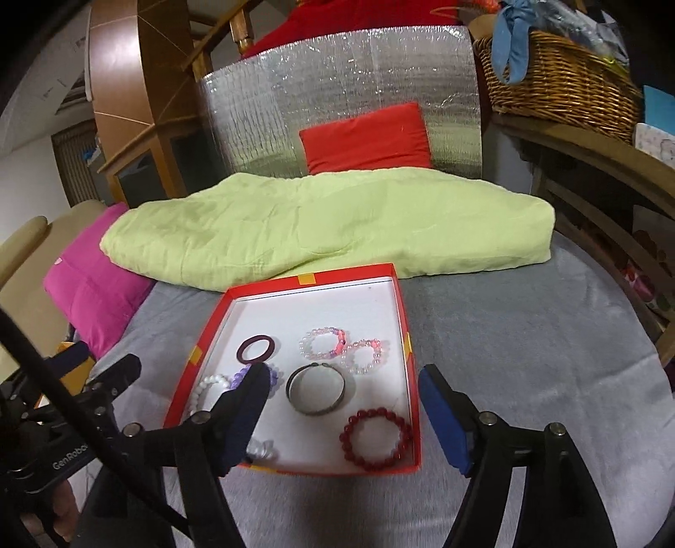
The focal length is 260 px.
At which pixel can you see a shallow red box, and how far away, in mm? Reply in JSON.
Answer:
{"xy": [410, 379], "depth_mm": 233}

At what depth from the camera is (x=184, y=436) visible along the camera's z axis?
0.061m

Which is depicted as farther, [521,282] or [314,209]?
[314,209]

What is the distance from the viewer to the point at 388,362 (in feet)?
0.878

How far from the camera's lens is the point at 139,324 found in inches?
16.26

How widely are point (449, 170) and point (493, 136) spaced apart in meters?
0.232

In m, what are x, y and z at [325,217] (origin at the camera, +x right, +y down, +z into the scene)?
(-0.027, -0.126, 0.396)

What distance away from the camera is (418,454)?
17.0cm

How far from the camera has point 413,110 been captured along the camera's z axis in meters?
0.646

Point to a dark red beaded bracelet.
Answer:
(376, 437)

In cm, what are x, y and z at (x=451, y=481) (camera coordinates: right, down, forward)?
(9.2, 15.5, 16.2)

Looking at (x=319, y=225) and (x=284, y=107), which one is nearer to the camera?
(x=319, y=225)

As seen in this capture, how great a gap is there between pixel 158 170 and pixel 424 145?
92.5 cm

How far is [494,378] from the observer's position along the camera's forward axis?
0.228 m

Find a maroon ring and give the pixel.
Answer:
(255, 347)

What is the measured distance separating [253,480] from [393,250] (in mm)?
327

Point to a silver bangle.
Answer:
[316, 388]

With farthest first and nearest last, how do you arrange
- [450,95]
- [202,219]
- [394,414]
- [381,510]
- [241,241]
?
[450,95] → [202,219] → [241,241] → [394,414] → [381,510]

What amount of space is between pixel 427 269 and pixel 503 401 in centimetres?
20.8

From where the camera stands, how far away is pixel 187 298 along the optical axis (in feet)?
1.455

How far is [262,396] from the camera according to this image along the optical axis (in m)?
0.101
